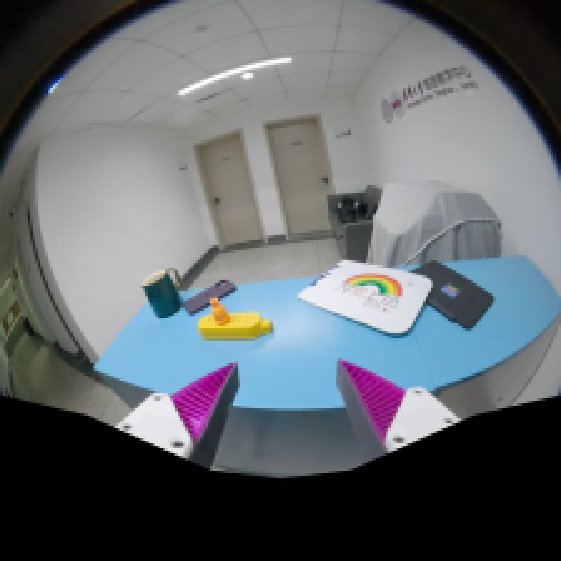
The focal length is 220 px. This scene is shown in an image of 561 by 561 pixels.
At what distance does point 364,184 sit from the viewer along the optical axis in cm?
309.7

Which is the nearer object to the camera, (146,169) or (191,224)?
(146,169)

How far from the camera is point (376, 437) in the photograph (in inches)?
2.51

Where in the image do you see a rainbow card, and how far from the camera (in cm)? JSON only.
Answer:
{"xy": [369, 294], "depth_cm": 47.0}

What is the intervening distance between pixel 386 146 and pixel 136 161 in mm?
3036

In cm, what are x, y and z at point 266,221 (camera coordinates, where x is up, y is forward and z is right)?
(98.4, 361.7, -24.0)

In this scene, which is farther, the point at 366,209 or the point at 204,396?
the point at 366,209

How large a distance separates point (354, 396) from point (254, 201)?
3793mm

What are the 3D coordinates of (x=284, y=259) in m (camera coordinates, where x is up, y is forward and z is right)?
(0.286, 3.026, 0.046)

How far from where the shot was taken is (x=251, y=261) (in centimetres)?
316.8

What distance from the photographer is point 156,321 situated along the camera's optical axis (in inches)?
22.01

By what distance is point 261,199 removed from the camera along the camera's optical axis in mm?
3448

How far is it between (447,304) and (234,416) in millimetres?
491

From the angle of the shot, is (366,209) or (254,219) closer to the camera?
(366,209)

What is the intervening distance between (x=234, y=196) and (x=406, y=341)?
12.304 ft

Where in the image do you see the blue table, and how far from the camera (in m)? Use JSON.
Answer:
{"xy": [301, 364], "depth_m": 0.358}

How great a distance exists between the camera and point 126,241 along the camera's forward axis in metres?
1.901

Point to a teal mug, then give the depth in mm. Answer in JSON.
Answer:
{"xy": [164, 294], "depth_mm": 548}

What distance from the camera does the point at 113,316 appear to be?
1.633 m

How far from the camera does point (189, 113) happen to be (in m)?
2.306

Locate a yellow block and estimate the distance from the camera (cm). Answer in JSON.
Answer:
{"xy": [236, 321], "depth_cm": 44.7}
